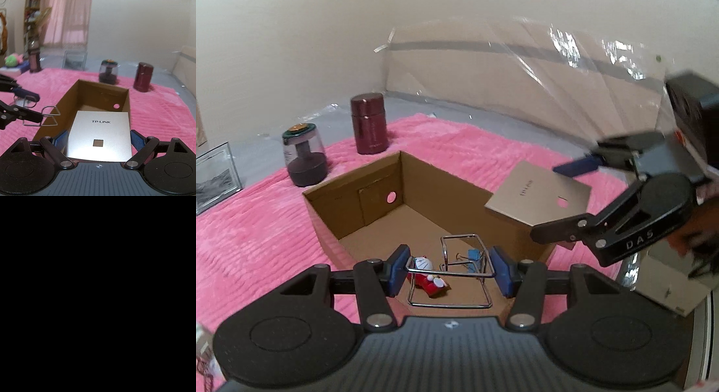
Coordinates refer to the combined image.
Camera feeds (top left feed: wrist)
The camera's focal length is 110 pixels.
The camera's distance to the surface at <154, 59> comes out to 1328 mm.
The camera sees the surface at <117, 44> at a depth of 1334 mm.
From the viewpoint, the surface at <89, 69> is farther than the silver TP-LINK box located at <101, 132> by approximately 864 mm.
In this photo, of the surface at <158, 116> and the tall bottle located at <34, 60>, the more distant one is the tall bottle located at <34, 60>.
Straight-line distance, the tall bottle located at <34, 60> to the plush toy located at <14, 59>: 258 mm.
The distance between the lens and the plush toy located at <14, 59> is 829 mm.
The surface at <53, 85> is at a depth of 678 mm.
